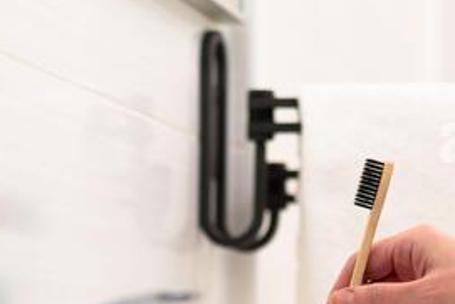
The wooden toothbrush at pixel x=375, y=205 closer than the black metal towel holder at pixel x=219, y=153?
=> Yes
Estimate depth: pixel x=393, y=261. Use inches.
=> 41.0 inches
What depth would a depth sensor at the camera report for pixel x=123, y=27 in inches?
=> 44.6 inches
